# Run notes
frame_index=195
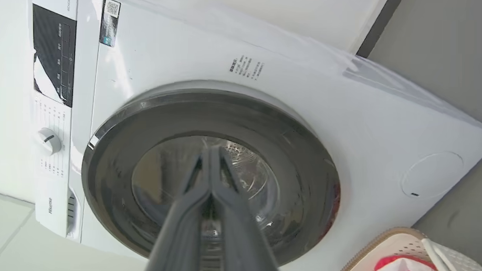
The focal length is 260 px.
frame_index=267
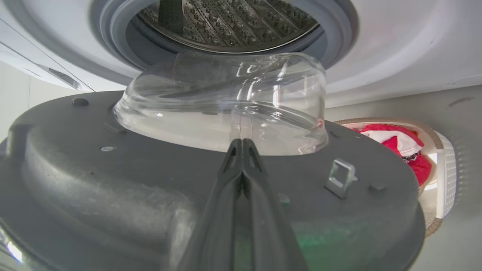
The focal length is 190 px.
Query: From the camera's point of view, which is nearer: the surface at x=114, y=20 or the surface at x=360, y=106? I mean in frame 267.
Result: The surface at x=114, y=20
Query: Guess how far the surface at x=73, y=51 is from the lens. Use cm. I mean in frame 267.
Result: 25.7 centimeters
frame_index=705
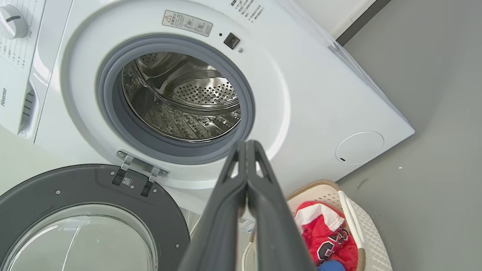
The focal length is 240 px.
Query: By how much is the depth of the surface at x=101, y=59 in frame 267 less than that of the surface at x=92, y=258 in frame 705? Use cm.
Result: 20.5 centimeters
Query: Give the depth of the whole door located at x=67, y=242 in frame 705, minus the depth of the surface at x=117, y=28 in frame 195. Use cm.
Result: 12.0 centimeters
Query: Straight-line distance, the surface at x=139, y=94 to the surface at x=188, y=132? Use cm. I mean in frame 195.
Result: 10.3 centimeters
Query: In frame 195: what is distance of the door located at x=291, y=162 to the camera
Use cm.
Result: 43.4 centimeters
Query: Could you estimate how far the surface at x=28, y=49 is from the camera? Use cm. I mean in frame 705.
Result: 43.4 centimeters
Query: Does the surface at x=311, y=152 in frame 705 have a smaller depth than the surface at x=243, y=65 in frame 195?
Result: Nope
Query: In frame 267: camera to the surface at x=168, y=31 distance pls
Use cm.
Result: 39.3 centimeters
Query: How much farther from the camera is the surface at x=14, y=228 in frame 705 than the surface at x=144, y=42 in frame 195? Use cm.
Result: 8.1 centimeters
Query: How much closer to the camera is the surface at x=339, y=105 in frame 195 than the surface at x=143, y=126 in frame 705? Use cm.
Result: 18.8 centimeters
